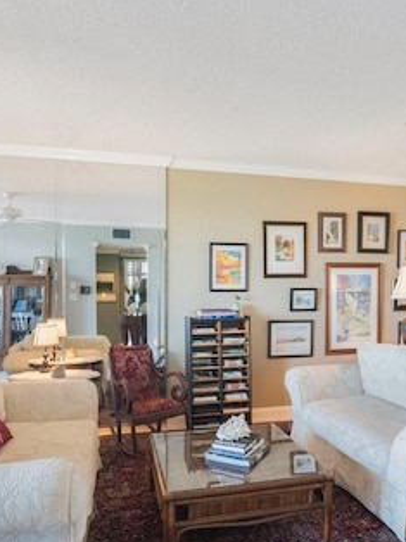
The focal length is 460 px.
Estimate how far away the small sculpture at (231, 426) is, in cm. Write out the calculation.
Edges: (216, 431), (252, 431)
Actual size ≈ 20.3 cm
Size in the image = 252 - 216 = 36 px
Distance from the camera = focal length · actual size / size in the image = 460 · 20.3 / 36 = 259.4 cm
